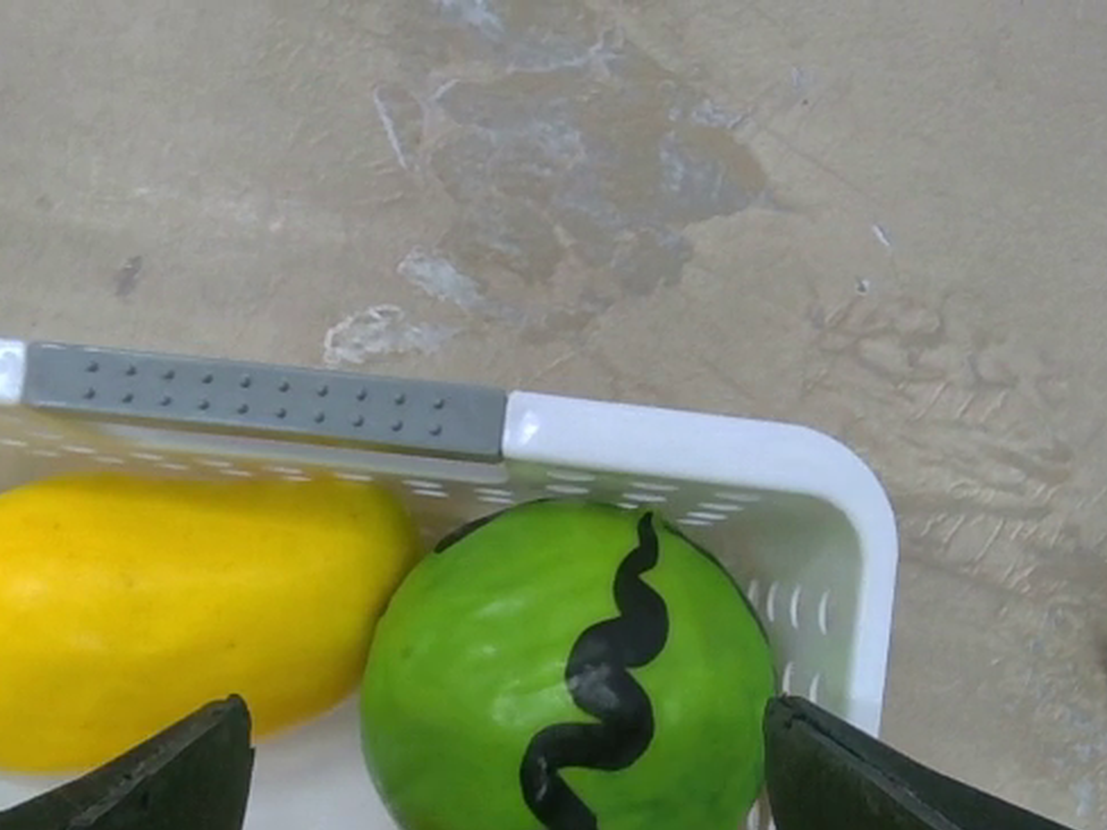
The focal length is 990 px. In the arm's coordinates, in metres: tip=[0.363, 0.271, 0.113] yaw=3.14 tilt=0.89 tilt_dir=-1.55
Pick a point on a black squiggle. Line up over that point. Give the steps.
Black squiggle: at (604, 742)
Where the gripper would land: (509, 725)
Error right in the picture: about 0.015 m
Error up in the picture: about -0.002 m
Picture right, in the arm's axes = (cos(yaw), sin(yaw)) = (cos(3.14), sin(3.14)) = (-1.000, 0.002)
Picture up, in the arm's axes = (-sin(yaw), cos(yaw)) = (-0.002, -1.000)
Move = error right * picture right + error up * picture up = 0.015 * (-1.000, 0.002) + (-0.002) * (-0.002, -1.000) = (-0.015, 0.002) m
New position = tip + move = (0.363, 0.271) + (-0.015, 0.002) = (0.348, 0.273) m
Distance to move = sqrt((-0.015)^2 + 0.002^2) = 0.015 m
Lined up before the move (within 0.02 m)? 0.015 < 0.02, so yes
